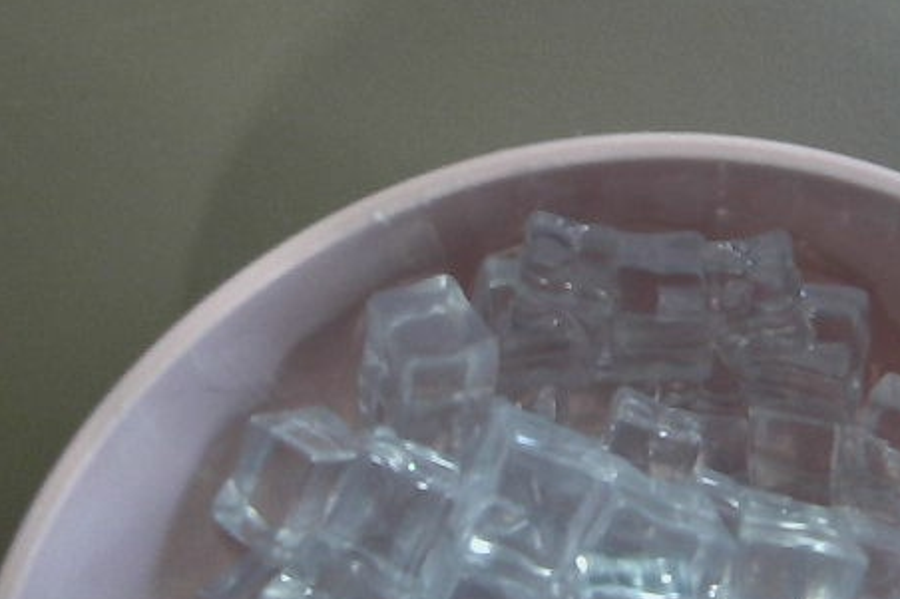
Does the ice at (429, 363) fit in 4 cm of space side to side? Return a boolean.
true
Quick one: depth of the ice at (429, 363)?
18.2 cm.
